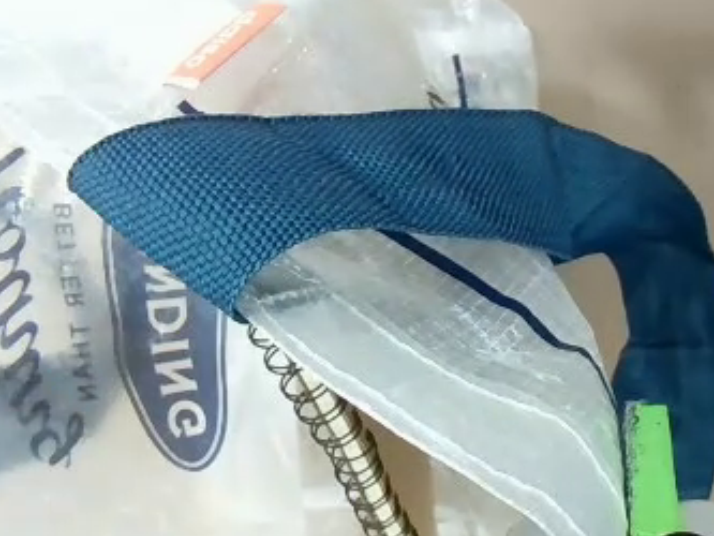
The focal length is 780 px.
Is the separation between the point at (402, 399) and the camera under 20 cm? yep
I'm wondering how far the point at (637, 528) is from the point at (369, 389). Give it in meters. 0.043 m
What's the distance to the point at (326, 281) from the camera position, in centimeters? 11.3 cm
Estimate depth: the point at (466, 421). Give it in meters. 0.102 m
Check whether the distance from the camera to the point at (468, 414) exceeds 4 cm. yep
